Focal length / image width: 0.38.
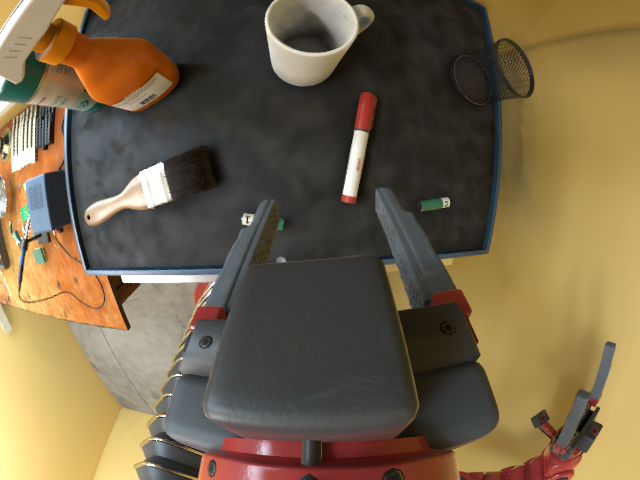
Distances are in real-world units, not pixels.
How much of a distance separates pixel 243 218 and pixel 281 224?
45 millimetres

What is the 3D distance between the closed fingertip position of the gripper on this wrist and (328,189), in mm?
125

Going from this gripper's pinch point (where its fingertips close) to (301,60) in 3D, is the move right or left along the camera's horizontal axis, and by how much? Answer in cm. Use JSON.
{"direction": "left", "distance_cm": 2.0}

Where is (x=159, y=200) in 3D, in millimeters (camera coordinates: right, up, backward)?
(-192, 47, -241)

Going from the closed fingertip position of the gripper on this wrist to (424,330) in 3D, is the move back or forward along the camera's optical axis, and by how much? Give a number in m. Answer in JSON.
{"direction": "back", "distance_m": 0.111}

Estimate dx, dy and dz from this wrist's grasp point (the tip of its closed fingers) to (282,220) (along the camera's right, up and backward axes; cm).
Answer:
(-4.8, -0.2, -11.2)

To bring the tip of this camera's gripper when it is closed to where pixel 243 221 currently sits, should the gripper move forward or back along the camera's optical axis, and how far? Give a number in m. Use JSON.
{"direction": "forward", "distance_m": 0.102}

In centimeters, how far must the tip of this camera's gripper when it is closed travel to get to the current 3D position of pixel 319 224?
13.2

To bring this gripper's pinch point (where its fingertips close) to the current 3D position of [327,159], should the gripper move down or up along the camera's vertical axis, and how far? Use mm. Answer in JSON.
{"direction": "up", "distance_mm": 70}

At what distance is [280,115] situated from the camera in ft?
0.82

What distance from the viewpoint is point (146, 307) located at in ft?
4.25

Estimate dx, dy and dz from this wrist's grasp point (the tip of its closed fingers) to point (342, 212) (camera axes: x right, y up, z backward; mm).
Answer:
(24, 9, -131)

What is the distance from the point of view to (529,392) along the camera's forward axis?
0.34 metres

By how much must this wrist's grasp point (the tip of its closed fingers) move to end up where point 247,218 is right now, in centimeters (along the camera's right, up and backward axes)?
(-8.8, 0.0, -10.2)

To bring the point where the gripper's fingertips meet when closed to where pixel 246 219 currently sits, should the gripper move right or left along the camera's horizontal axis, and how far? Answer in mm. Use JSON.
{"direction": "left", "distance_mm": 89}

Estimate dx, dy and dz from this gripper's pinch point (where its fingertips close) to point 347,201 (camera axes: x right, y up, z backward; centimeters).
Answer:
(2.8, 2.0, -11.1)

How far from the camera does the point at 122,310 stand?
1.670 feet

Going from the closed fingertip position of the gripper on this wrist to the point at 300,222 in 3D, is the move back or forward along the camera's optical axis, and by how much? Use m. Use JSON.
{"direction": "forward", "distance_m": 0.127}
